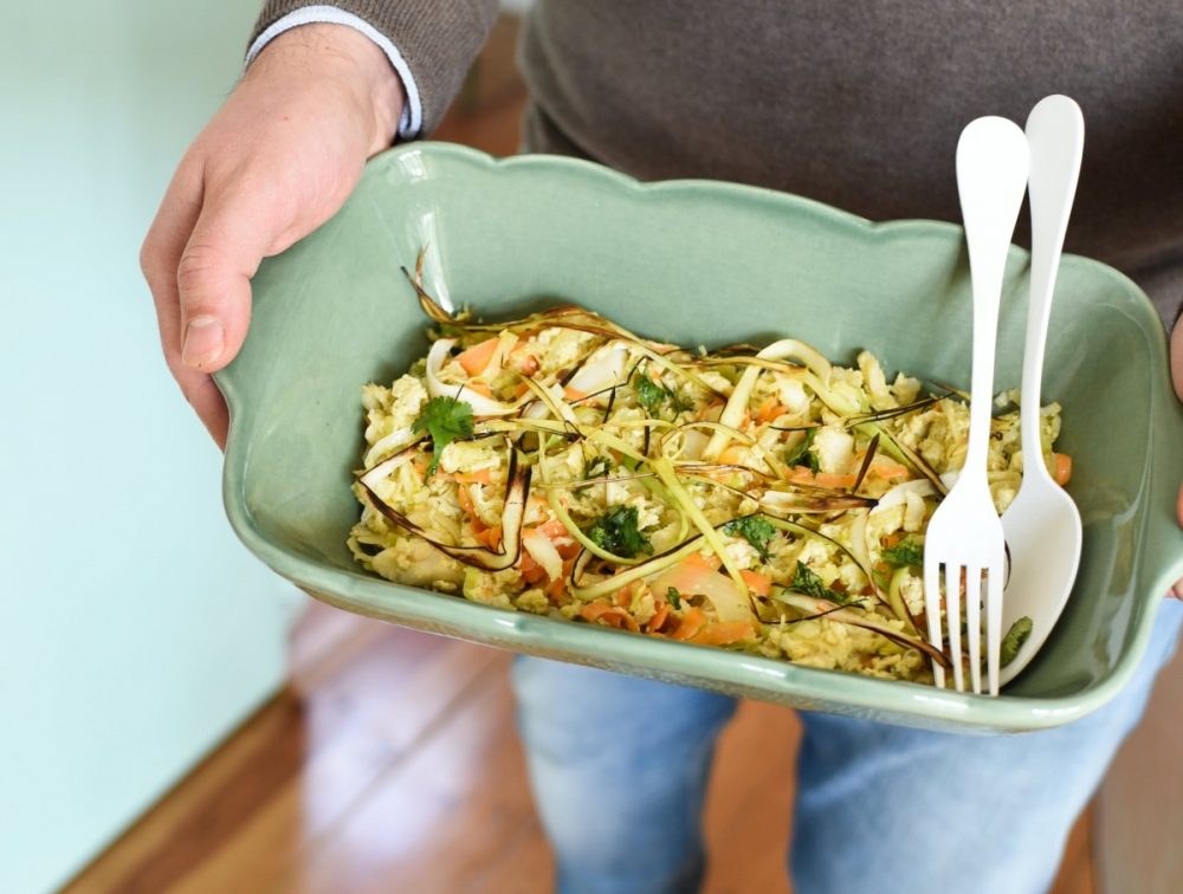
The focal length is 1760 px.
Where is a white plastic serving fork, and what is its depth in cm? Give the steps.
Position in the image: (971, 490)
Endpoints: (962, 688), (990, 116)
Size in the image = sqrt((990 - 962)^2 + (688 - 116)^2) = 573 px
True size: about 20.3 cm
Depth = focal length * true size / size in the image = 1760 * 20.3 / 573 = 62.4 cm
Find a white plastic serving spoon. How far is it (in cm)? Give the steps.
Position in the image: (1039, 493)
Endpoints: (1006, 682), (1053, 96)
Size in the image = sqrt((1053 - 1006)^2 + (682 - 96)^2) = 588 px
True size: about 20.4 cm
Depth = focal length * true size / size in the image = 1760 * 20.4 / 588 = 61.1 cm
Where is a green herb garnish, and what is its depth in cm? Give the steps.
Position in the image: (444, 425)
Endpoints: (427, 475), (454, 397)
Size in the image = sqrt((454 - 427)^2 + (475 - 397)^2) = 83 px
True size: about 3.0 cm
Depth = focal length * true size / size in the image = 1760 * 3.0 / 83 = 63.6 cm
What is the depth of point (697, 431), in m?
0.652
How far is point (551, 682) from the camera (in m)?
0.817
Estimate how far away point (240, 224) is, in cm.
60.5
